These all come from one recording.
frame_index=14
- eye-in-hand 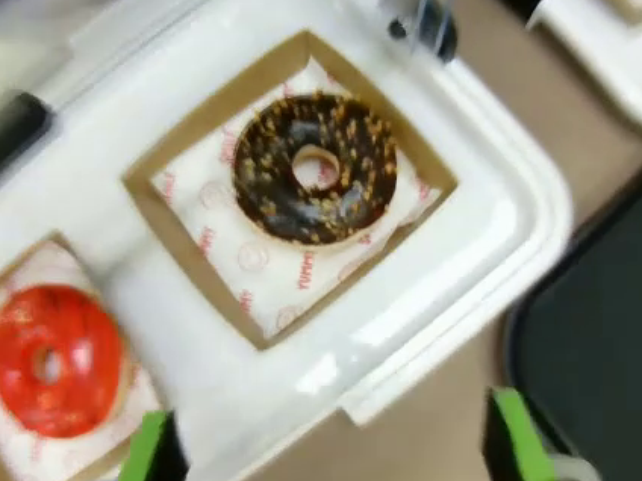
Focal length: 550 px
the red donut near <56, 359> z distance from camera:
29.1 centimeters.
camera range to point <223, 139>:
33.2 centimeters.
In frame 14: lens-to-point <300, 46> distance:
32.0 centimeters.
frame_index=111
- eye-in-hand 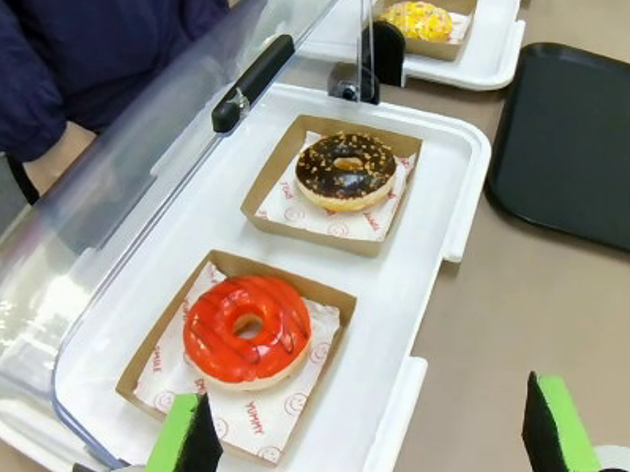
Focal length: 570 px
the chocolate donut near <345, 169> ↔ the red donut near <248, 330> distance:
18.9 centimeters.
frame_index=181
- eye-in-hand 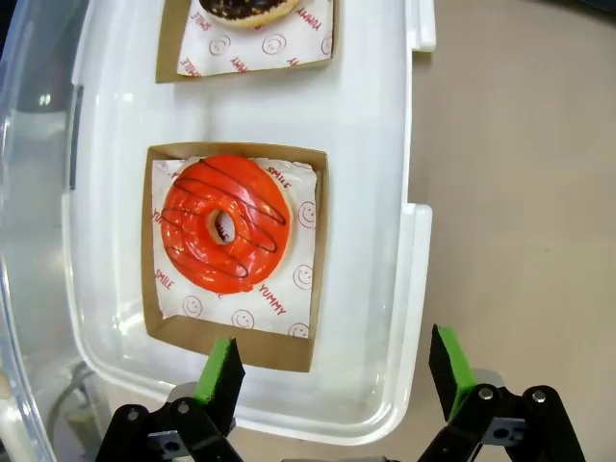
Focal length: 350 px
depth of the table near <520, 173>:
21.0 centimeters.
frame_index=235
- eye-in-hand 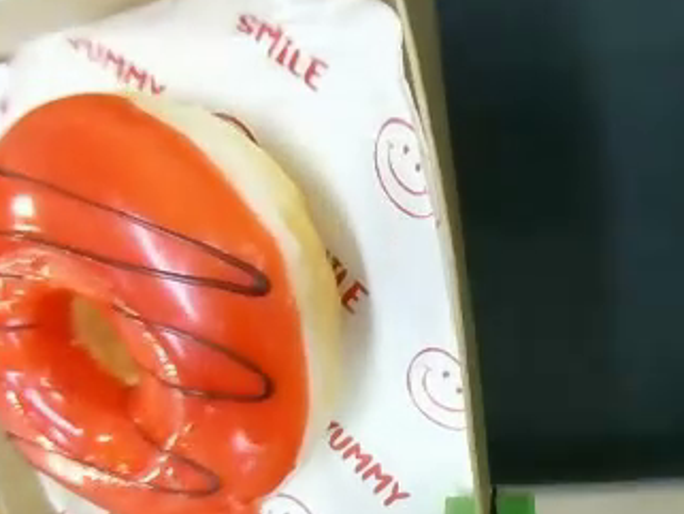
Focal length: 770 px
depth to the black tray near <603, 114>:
21.2 centimeters.
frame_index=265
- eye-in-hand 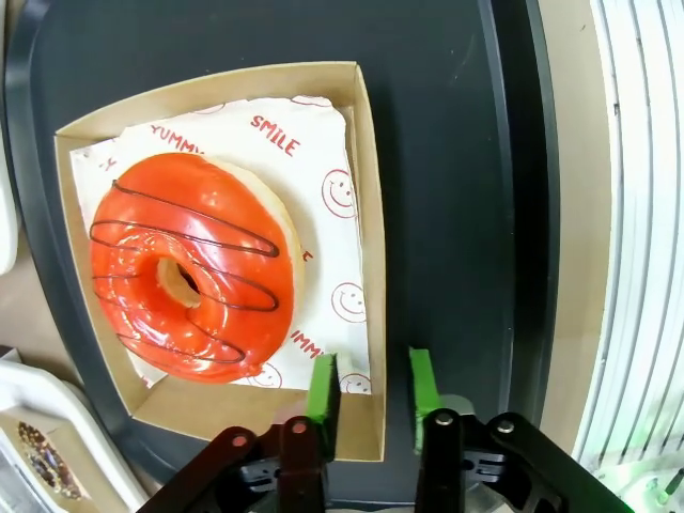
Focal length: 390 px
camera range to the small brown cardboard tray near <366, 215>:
13.5 centimeters.
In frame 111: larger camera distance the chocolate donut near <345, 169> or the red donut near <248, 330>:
The chocolate donut.
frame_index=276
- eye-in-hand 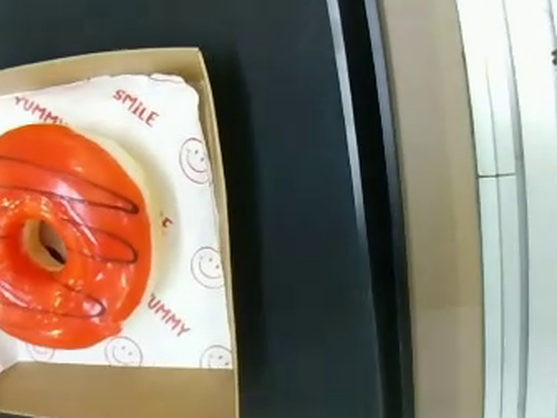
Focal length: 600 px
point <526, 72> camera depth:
22.1 centimeters.
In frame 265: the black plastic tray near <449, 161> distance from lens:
13.6 centimeters.
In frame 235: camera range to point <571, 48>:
21.2 centimeters.
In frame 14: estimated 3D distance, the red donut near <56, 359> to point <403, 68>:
27.4 centimeters.
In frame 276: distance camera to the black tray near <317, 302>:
24.9 centimeters.
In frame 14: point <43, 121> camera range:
13.3 centimeters.
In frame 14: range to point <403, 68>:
32.8 centimeters.
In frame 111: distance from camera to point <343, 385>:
41.7 centimeters.
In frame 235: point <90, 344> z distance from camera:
15.9 centimeters.
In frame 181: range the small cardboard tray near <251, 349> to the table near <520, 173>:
23.1 centimeters.
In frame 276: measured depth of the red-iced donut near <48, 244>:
23.6 centimeters.
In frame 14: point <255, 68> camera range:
31.4 centimeters.
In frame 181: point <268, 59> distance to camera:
23.0 centimeters.
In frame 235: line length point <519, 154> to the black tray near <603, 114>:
2.8 centimeters.
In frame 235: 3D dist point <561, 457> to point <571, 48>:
12.9 centimeters.
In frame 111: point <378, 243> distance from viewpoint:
47.6 centimeters.
